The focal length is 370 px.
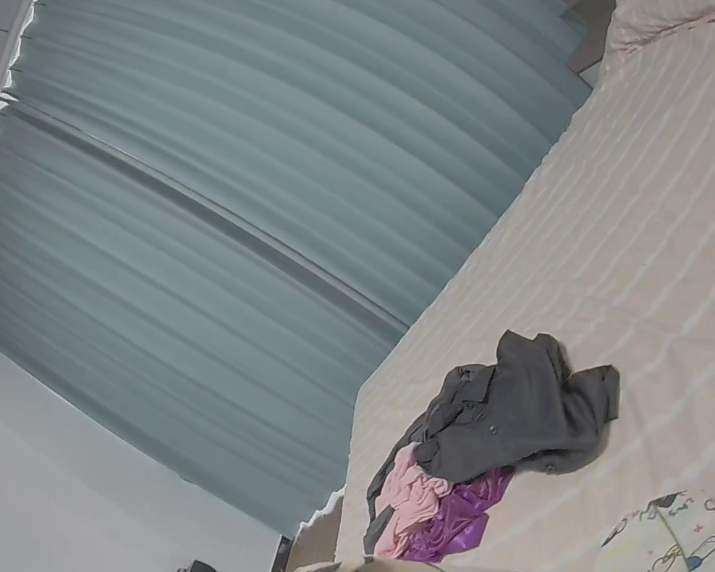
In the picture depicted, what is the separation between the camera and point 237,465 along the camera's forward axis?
1983 millimetres

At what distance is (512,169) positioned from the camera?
156.3 centimetres

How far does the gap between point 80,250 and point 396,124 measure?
1662 millimetres

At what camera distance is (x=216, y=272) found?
5.605ft

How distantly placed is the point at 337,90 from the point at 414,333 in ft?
3.329

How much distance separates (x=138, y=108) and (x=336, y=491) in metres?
2.305

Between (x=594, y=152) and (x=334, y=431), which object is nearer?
(x=594, y=152)

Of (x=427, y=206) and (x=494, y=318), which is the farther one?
(x=427, y=206)

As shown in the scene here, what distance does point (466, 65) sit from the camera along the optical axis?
148.4 centimetres

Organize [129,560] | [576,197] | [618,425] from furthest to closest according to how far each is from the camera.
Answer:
[129,560] > [576,197] > [618,425]

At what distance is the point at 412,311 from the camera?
171.7 cm

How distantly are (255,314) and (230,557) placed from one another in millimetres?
1471

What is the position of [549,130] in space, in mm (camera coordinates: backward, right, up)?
(-1519, 799, 664)

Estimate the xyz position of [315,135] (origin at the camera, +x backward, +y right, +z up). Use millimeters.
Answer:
(-1563, -157, 630)

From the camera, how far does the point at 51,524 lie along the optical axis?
1.436 meters

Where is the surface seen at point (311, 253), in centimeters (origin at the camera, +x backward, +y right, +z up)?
(-167.5, -19.8, 14.7)

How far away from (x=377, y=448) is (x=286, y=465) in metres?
1.245

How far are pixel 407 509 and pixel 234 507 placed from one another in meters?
2.091

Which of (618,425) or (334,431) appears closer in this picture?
(618,425)

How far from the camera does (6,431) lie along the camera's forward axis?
4.809 ft

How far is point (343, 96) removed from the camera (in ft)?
5.006

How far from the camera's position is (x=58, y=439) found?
1.646m

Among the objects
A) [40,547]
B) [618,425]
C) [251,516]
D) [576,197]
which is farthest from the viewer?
[251,516]
